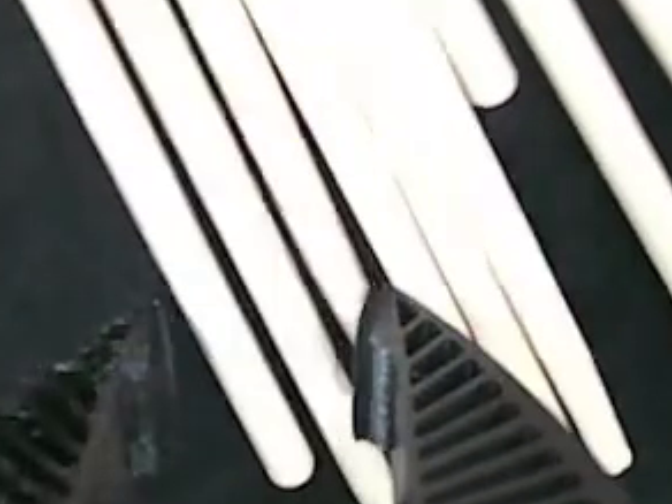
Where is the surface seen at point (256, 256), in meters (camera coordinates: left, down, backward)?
(0.009, 0.001, -0.121)

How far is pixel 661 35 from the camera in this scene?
0.119m

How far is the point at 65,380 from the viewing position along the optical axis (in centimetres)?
11.0

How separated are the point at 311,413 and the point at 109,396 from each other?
0.032m

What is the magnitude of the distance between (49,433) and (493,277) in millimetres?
55

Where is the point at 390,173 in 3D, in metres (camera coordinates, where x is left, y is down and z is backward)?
(-0.006, -0.009, -0.119)

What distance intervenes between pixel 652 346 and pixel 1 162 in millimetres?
84

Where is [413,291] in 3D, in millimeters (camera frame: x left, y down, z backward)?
(-9, 5, -126)

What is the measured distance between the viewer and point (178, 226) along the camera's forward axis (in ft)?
0.384

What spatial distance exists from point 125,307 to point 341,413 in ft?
0.102

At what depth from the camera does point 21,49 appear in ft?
0.344

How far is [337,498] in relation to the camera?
13.8 cm

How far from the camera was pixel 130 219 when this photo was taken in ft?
0.378

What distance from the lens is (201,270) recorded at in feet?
0.394

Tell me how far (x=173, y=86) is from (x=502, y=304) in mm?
48

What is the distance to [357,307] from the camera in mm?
126

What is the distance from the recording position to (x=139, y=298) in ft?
0.392
